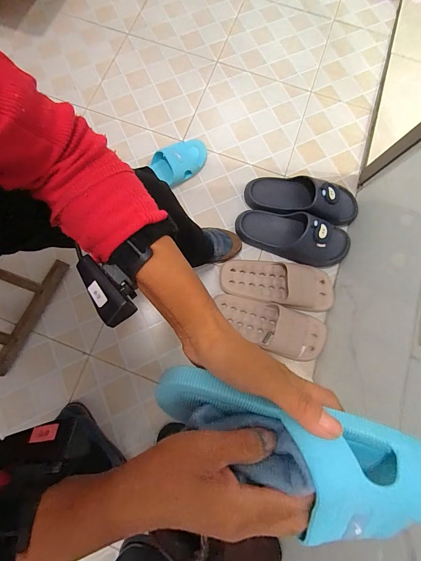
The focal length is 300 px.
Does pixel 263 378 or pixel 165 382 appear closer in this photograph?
pixel 263 378

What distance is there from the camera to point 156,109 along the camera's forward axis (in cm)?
82.9

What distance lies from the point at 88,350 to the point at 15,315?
0.218 m

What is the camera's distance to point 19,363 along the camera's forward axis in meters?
0.722

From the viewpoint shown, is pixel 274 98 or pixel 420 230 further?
pixel 274 98

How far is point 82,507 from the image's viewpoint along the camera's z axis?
0.222 m

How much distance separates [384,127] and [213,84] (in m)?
0.527

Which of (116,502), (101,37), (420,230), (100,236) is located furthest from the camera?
(101,37)

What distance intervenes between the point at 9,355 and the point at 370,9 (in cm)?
152.7

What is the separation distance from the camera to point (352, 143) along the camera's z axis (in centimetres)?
85.9

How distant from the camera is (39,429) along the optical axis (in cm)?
27.1

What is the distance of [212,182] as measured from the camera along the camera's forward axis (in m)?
0.812

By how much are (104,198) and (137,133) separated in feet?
2.250

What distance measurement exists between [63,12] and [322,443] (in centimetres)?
141.2

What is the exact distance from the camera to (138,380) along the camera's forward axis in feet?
2.393

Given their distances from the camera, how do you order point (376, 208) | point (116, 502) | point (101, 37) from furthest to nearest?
point (101, 37), point (376, 208), point (116, 502)

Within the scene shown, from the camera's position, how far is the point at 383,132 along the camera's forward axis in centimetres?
86.6

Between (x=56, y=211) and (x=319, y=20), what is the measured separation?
1.150 meters

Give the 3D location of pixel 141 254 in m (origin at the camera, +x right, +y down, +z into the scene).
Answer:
(-0.061, -0.025, 0.258)

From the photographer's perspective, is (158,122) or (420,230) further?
(158,122)

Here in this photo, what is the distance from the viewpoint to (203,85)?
849 millimetres

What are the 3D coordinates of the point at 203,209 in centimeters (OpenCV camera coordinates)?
(-2.1, -19.8, 80.0)

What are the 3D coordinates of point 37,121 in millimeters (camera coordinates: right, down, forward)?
(-138, -127, 213)
